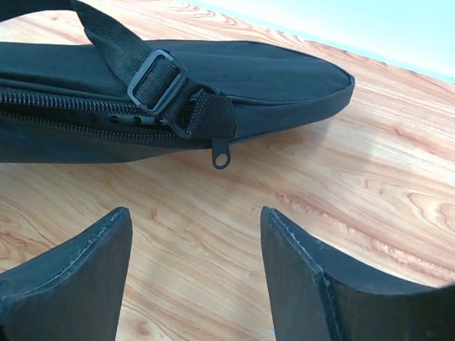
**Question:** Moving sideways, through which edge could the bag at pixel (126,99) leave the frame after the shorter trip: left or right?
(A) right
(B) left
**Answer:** (B)

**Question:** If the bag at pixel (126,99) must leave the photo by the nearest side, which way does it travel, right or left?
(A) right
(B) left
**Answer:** (B)

